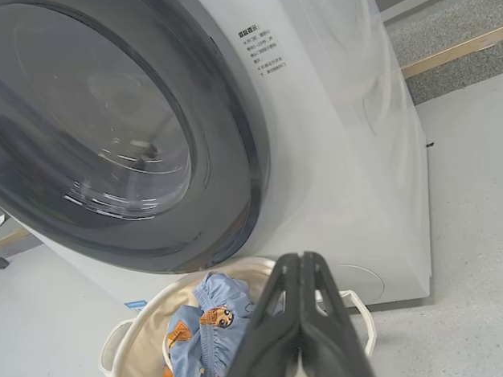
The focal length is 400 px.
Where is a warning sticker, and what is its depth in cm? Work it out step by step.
Location: (259, 40)
Edge pixels: (251, 26), (274, 72)
Span in pixels = sqrt((274 - 251)^2 + (72 - 26)^2) = 51 px
Real span ≈ 4.7 cm
Distance from the camera = focal length * real span / span in pixels = 400 * 4.7 / 51 = 36.9 cm
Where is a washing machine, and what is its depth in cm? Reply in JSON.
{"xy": [155, 78], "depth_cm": 39.7}
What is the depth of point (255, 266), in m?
0.600
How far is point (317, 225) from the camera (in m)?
0.539
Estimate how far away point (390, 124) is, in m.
0.606
